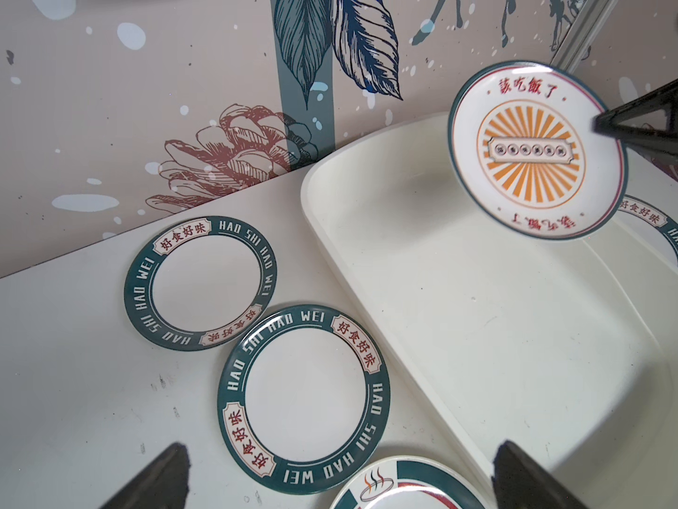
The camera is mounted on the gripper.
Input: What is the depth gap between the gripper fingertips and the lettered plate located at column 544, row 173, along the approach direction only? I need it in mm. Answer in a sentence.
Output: For the fingertips to be even with the lettered plate located at column 544, row 173, the arm must advance 256 mm.
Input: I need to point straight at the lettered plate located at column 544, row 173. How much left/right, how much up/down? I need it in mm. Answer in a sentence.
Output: Getting the TCP in line with the lettered plate located at column 544, row 173 takes 200 mm right and 32 mm up.
